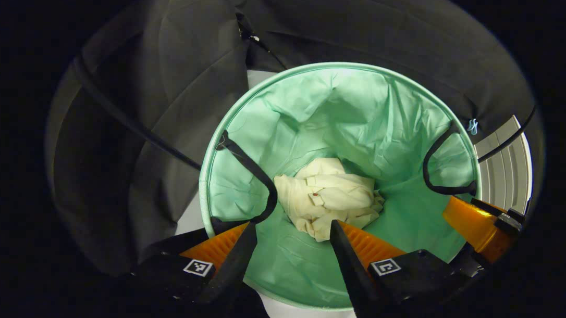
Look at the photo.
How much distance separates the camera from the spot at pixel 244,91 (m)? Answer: 0.725 meters
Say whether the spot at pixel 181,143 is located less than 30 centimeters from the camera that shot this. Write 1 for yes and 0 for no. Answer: 0
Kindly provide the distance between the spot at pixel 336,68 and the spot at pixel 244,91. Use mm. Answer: 607 millimeters
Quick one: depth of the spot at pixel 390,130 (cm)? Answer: 26.7 centimeters
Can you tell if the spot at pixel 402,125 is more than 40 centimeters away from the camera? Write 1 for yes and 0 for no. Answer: 0
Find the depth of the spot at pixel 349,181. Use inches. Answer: 15.8 inches
